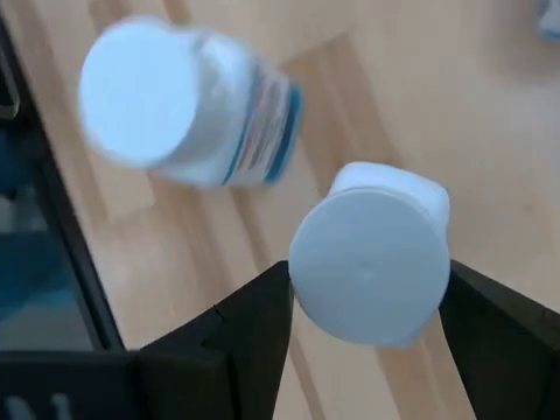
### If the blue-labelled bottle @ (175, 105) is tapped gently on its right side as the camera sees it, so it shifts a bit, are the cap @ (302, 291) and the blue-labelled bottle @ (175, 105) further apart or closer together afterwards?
further apart

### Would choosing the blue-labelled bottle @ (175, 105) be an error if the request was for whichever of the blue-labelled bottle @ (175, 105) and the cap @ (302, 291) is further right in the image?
yes

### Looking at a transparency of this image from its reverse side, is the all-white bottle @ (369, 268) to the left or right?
left

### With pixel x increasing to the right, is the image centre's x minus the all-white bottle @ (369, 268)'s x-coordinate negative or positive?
negative

